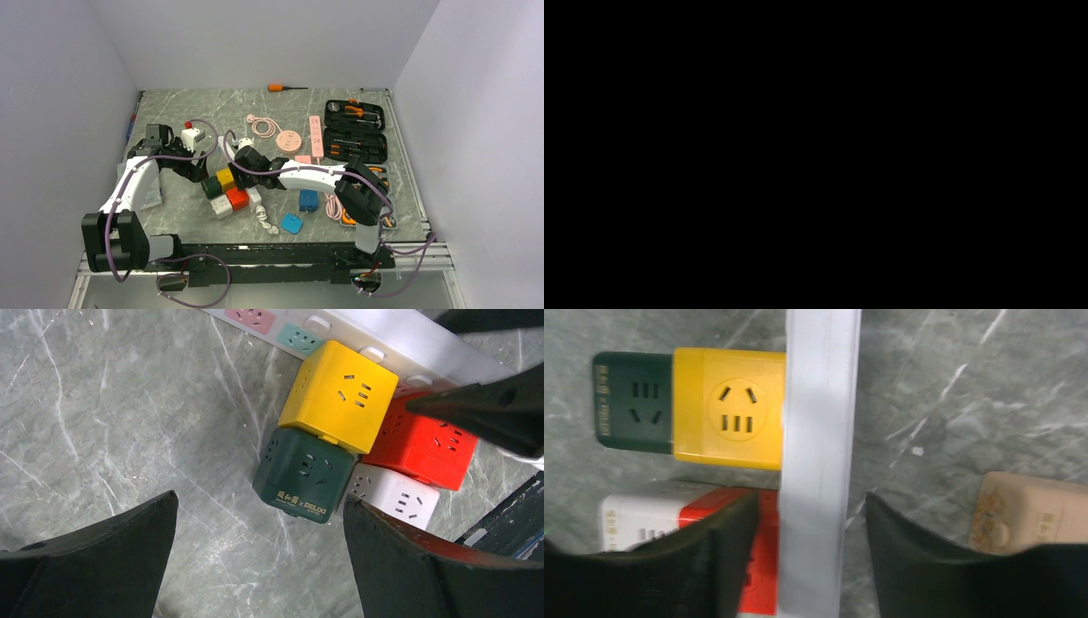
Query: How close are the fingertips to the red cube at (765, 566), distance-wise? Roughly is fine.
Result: 4 cm.
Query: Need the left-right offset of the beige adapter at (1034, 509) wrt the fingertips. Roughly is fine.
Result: Right: 11 cm.
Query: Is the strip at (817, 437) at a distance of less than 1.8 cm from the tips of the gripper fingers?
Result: No.
